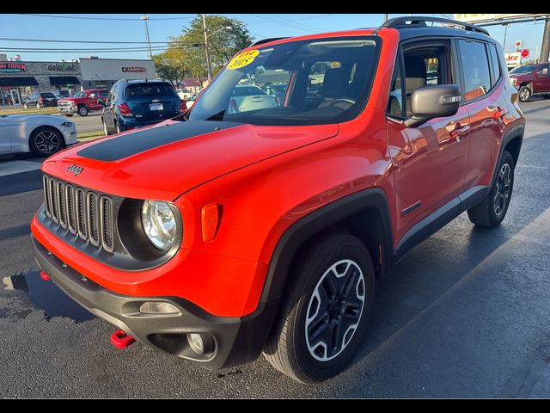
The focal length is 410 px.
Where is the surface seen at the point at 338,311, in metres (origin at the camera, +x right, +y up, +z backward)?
(0.36, -0.59, -2.33)

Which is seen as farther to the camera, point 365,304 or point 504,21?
point 504,21

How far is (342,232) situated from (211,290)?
0.86m

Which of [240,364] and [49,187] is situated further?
[49,187]

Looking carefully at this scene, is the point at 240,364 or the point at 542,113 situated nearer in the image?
the point at 240,364

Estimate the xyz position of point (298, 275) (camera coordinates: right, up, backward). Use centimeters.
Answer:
(12, -34, -202)

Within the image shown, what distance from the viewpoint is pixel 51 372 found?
8.09 ft

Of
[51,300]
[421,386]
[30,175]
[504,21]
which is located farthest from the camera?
[504,21]

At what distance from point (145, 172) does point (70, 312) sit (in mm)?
1787

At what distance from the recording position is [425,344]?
8.58 feet

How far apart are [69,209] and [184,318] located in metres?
1.00

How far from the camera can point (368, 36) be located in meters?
2.78

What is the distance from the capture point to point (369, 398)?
221 centimetres

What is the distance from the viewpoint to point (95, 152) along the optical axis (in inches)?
91.0

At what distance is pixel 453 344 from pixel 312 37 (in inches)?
94.5

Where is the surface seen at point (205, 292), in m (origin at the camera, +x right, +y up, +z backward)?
(-0.29, -0.37, -1.75)

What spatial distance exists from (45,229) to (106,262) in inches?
32.6

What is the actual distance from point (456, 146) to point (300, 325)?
202cm

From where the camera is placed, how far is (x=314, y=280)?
2066 millimetres

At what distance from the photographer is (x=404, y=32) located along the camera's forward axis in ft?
9.21

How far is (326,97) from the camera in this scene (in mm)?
2766

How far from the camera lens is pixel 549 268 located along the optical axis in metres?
3.57

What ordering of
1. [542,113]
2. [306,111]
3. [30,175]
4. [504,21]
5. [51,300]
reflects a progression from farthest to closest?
[504,21], [542,113], [30,175], [51,300], [306,111]
